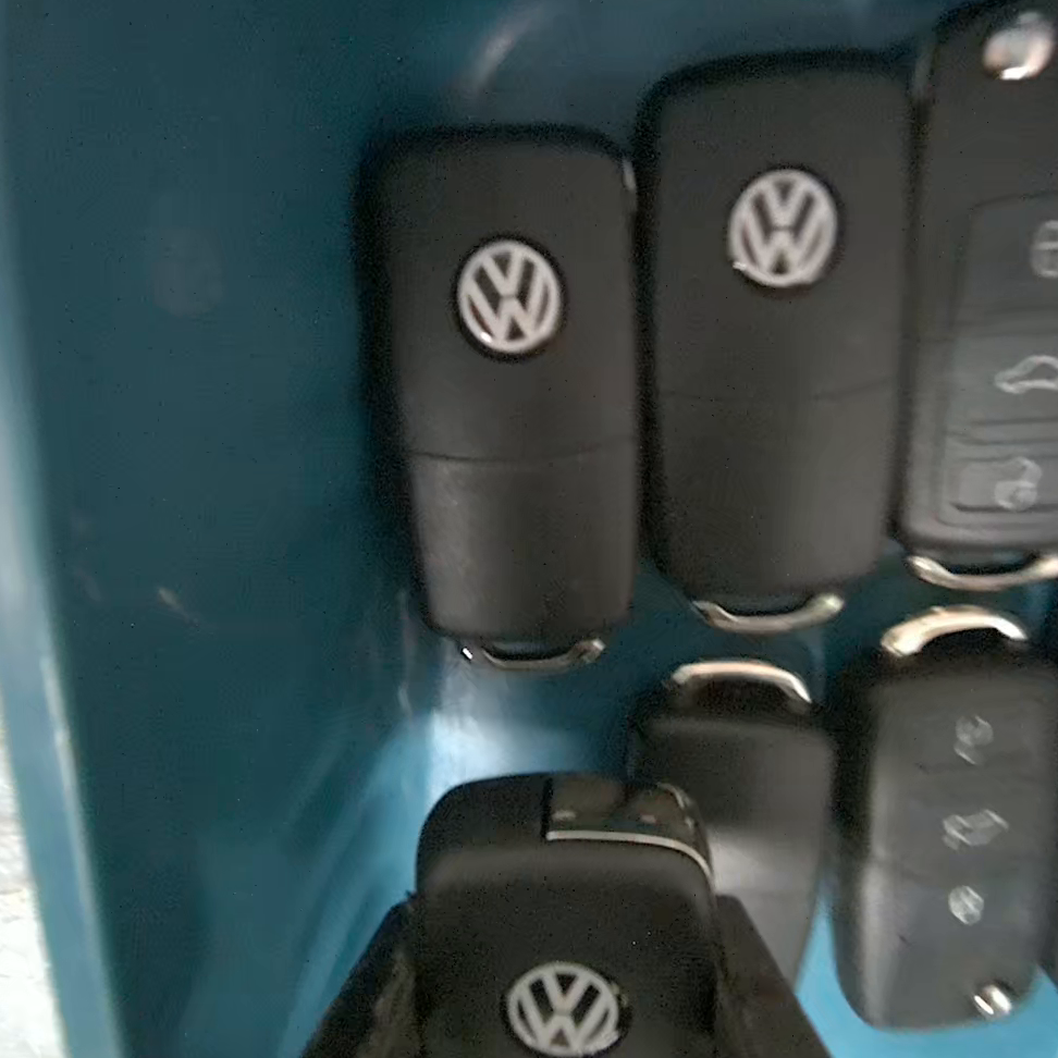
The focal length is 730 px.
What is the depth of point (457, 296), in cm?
8.8
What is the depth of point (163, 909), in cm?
6.5
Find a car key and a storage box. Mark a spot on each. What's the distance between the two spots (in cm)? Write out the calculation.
Car key: at (568, 999), depth ≈ 7.6 cm
Storage box: at (224, 482), depth ≈ 6.7 cm
Offset in the image plane ≈ 5.9 cm
Depth offset = 7.6 - 6.7 = 0.9 cm
Distance = sqrt(offset in the image plane^2 + depth offset^2) = sqrt(5.9^2 + 0.9^2) = 6.0 cm
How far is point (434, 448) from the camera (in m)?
0.093
